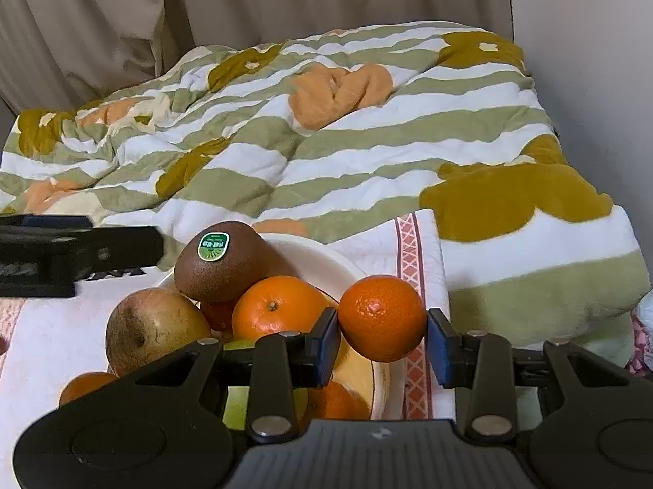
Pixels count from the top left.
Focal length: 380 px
- Which direction, left or right from the camera's perspective, does the kiwi travel if someone pushes it directly toward the mandarin at pixel [381, 312]?
- Right
- To focus on the mandarin at pixel [381, 312] instead of the kiwi, should a photographer set the lens farther or nearer?
- Nearer
- Suppose the mandarin at pixel [381, 312] was accidentally set down in the kiwi's spot. To return it, should it go left or right in this view?
- Right
- If the arm drove the camera straight at either of the kiwi or the mandarin at pixel [381, 312] at the same speed, which would leave more time to stop before impact?
- The kiwi
